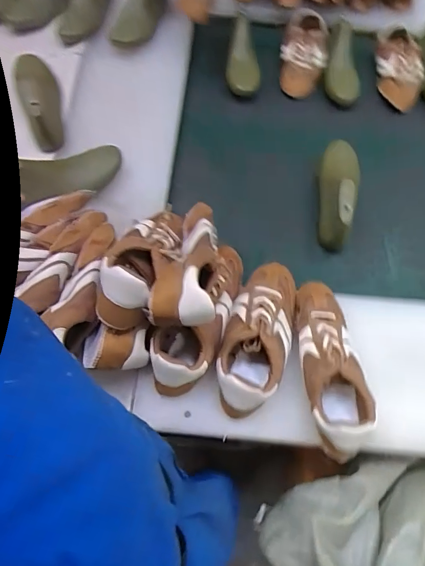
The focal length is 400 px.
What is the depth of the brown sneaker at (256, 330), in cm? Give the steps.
Edges: (279, 263), (231, 417)
Physical span parallel to the image plane ≈ 24.4 cm
Apparent span = √((279 − 231)² + (417 − 263)²) = 161 px
Depth = focal length × physical span / apparent span = 400 × 24.4 / 161 = 60.6 cm
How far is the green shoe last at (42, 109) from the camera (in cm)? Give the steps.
Edges: (26, 53), (56, 152)
Physical span parallel to the image plane ≈ 20.2 cm
Apparent span = √((56 − 26)² + (152 − 53)²) = 103 px
Depth = focal length × physical span / apparent span = 400 × 20.2 / 103 = 78.4 cm
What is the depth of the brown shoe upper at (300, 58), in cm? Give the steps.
Edges: (304, 7), (302, 99)
Physical span parallel to the image plane ≈ 22.6 cm
Apparent span = √((304 − 302)² + (99 − 7)²) = 92 px
Depth = focal length × physical span / apparent span = 400 × 22.6 / 92 = 98.3 cm
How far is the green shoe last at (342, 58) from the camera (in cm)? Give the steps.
Edges: (335, 23), (347, 107)
Physical span parallel to the image plane ≈ 21.1 cm
Apparent span = √((347 − 335)² + (107 − 23)²) = 85 px
Depth = focal length × physical span / apparent span = 400 × 21.1 / 85 = 99.3 cm
